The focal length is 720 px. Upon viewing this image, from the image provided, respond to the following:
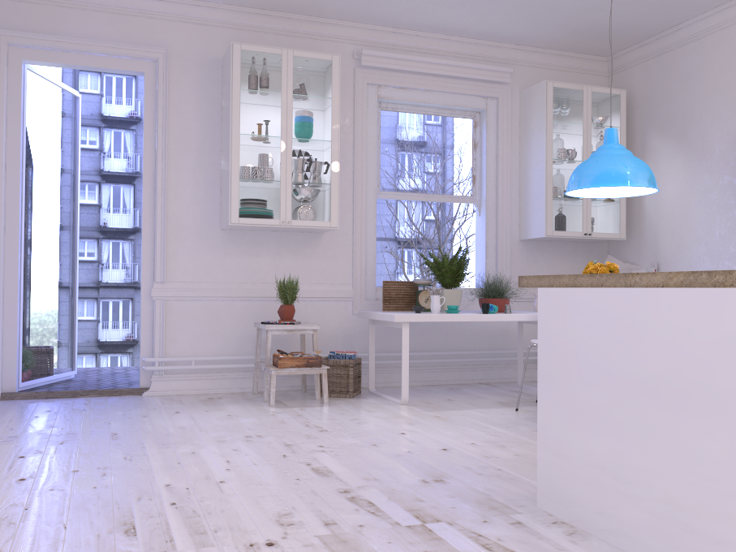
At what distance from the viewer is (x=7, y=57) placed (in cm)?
498

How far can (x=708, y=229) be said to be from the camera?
18.4 ft

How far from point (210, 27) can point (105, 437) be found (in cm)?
324

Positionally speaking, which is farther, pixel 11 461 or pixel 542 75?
pixel 542 75

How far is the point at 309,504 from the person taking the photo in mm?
2619

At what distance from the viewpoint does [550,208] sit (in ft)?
19.7

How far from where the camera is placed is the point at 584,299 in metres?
2.39

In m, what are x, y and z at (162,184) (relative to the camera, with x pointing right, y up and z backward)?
(-1.52, 0.67, -5.28)

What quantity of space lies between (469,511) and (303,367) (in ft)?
7.94

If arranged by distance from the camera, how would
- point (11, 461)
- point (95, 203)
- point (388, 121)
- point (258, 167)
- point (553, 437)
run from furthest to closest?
point (95, 203) > point (388, 121) > point (258, 167) > point (11, 461) > point (553, 437)

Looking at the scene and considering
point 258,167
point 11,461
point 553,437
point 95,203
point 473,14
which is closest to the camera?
point 553,437

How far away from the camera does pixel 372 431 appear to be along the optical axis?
3986mm

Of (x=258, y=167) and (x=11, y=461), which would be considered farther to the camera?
(x=258, y=167)

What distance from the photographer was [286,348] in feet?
18.4

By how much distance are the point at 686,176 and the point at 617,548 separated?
434 cm

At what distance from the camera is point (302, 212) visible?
5269 millimetres

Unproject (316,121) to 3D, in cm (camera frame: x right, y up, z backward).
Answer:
(-38, 114, -532)

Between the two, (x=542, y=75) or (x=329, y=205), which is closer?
(x=329, y=205)

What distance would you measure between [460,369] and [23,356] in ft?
11.3

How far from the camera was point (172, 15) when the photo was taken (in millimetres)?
5335

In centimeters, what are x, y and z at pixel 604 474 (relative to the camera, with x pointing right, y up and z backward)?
(74, -63, -229)

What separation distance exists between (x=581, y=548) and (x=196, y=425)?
248cm

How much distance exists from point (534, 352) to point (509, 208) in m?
1.28
